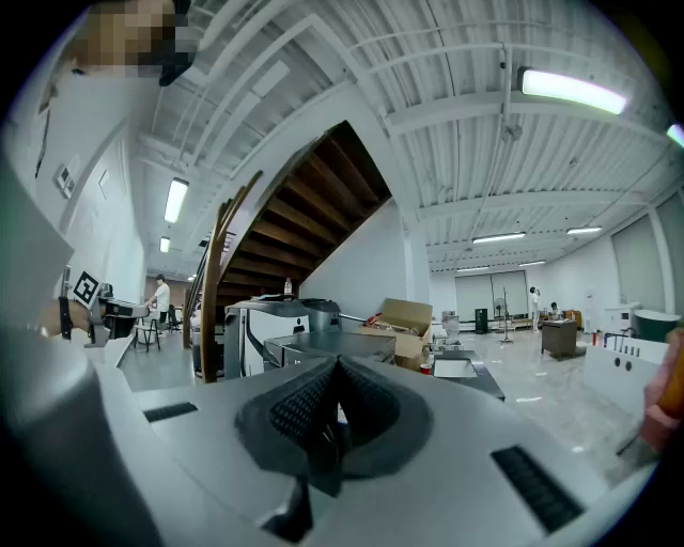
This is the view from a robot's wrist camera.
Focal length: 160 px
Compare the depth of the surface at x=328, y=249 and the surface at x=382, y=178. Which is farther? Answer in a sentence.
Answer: Of the surface at x=328, y=249 and the surface at x=382, y=178, the one sitting further away is the surface at x=328, y=249.
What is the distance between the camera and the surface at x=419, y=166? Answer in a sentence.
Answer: The estimated depth of the surface at x=419, y=166 from the camera is 5.1 ft.
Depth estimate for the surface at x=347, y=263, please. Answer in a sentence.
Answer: The camera is separated from the surface at x=347, y=263 by 7.3 ft.
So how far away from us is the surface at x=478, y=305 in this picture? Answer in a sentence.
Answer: Relative to the camera, the surface at x=478, y=305 sits at a depth of 12.5 ft.
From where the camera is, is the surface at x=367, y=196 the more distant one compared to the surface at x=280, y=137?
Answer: yes
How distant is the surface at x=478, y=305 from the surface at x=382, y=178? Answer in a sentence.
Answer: The distance separating the surface at x=382, y=178 and the surface at x=478, y=305 is roughly 14.7 ft.
